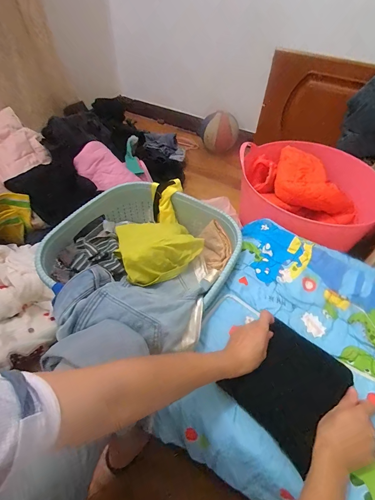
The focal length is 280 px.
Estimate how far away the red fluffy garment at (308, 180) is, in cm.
92.7
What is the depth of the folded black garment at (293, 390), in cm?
48.0
